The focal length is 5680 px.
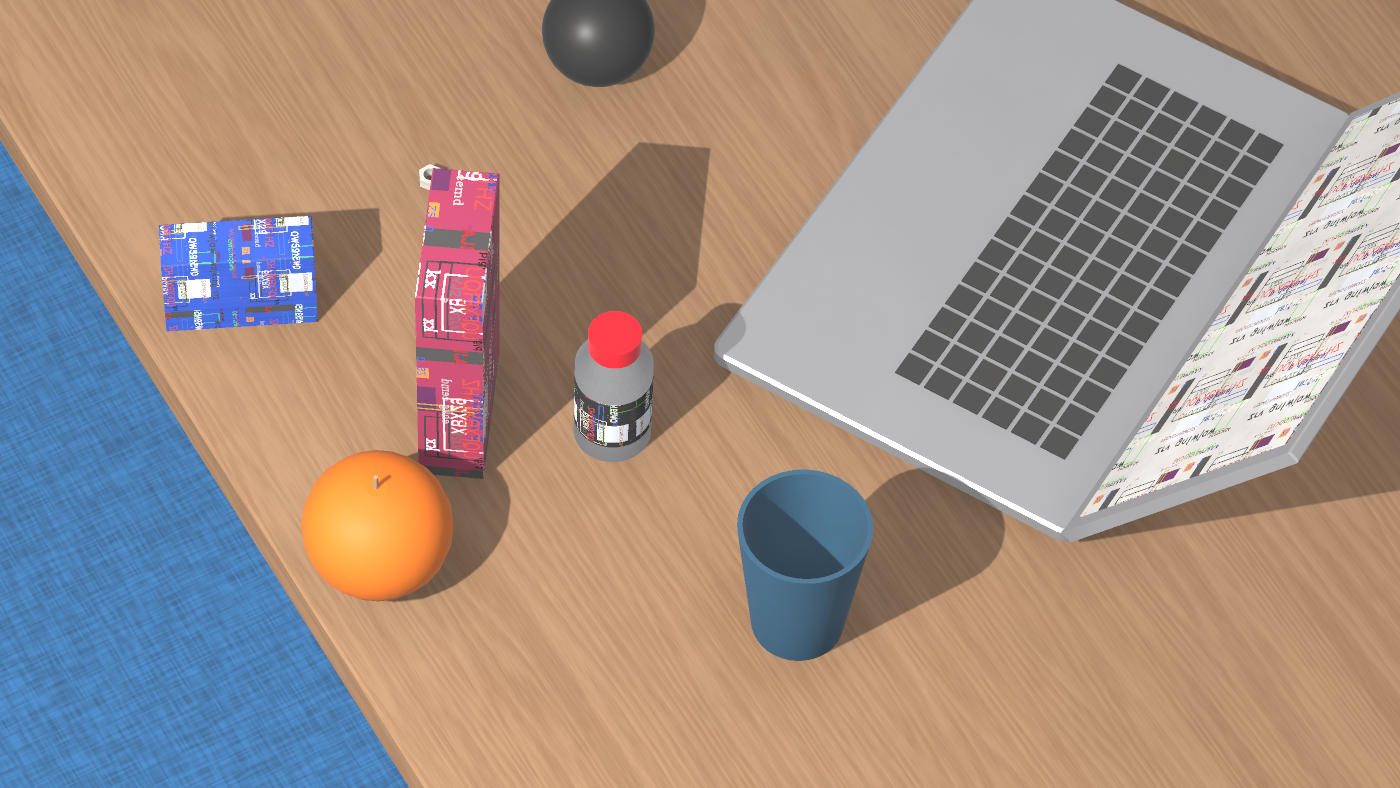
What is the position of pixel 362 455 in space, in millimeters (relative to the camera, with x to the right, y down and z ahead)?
(-186, 34, 3125)

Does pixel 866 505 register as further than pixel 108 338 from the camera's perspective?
No

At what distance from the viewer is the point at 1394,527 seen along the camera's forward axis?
320.1 cm

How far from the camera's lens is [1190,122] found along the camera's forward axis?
3342 millimetres

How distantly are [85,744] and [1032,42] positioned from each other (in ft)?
3.601

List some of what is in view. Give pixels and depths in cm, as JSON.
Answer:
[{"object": "cup", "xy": [802, 559], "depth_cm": 314.8}]

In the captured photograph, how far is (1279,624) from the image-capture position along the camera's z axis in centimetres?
316.2

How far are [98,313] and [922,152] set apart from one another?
118.3 centimetres

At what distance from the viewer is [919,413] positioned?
322.1 cm

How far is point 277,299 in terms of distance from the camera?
323.6 centimetres

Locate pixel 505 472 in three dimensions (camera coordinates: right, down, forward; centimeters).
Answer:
(-11.0, 4.4, 320.4)

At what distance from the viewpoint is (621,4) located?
130.50 inches

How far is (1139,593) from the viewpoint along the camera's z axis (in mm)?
3171

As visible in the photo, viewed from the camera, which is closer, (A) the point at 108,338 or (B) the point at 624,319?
(B) the point at 624,319

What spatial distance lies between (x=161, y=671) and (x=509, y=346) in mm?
986

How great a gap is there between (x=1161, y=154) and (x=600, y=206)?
0.330 metres

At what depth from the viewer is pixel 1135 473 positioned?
3157 mm

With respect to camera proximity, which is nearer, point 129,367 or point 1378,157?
point 1378,157
